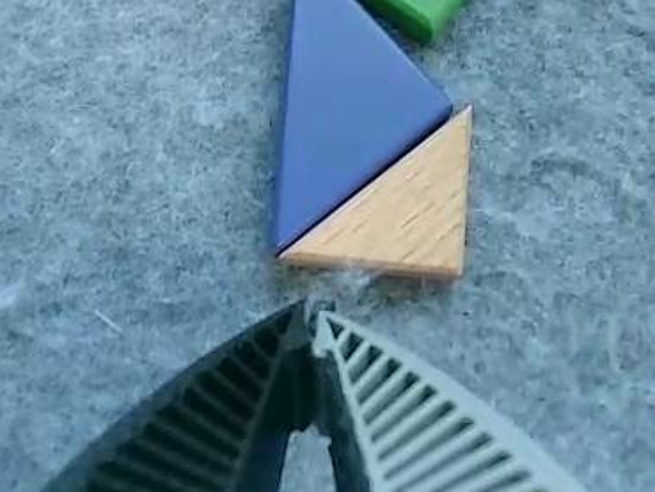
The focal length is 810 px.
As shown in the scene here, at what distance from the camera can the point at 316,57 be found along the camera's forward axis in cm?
15.0

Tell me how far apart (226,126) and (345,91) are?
0.93 inches

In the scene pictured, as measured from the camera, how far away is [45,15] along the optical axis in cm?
15.4

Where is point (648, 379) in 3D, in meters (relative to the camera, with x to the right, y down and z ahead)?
(0.061, 0.025, 0.156)

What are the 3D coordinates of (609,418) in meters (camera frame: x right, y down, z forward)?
(0.053, 0.032, 0.154)

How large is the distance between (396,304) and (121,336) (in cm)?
4.9

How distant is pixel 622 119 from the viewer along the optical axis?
163mm

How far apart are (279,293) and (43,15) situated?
0.230ft

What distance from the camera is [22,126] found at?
0.488 feet

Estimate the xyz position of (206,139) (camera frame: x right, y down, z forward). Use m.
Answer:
(-0.023, -0.020, 0.151)

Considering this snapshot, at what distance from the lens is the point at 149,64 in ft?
0.502

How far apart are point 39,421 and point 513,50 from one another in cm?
11.2

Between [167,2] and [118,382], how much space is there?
0.073 m

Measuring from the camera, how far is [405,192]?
14.7 centimetres

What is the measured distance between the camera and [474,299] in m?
0.151

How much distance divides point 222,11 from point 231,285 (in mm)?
54

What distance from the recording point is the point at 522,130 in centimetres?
15.8

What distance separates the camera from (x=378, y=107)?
15.0 cm
